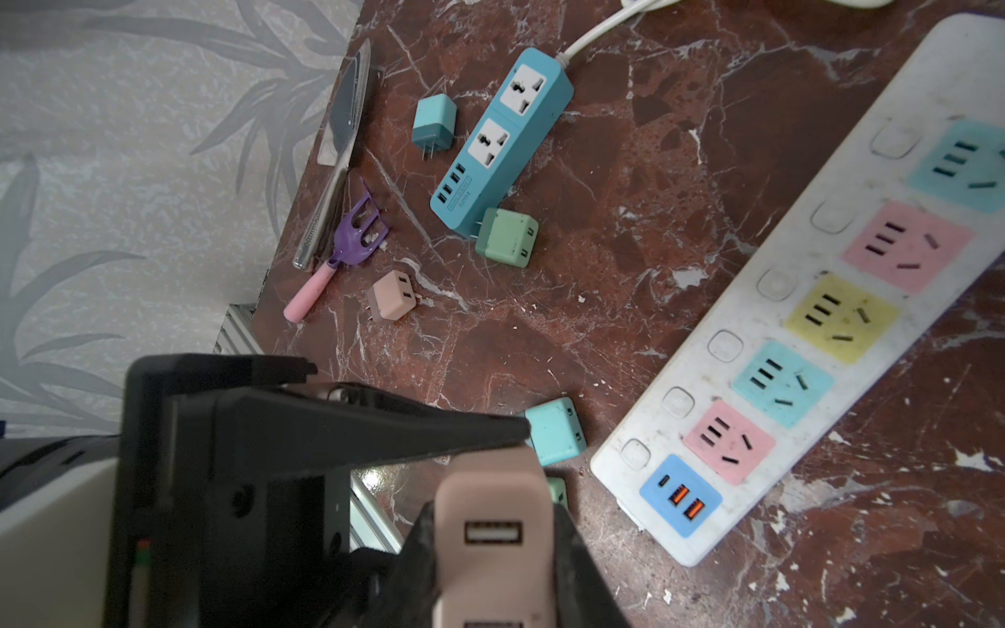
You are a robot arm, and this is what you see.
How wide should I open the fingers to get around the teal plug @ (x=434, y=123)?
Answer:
4.5 centimeters.
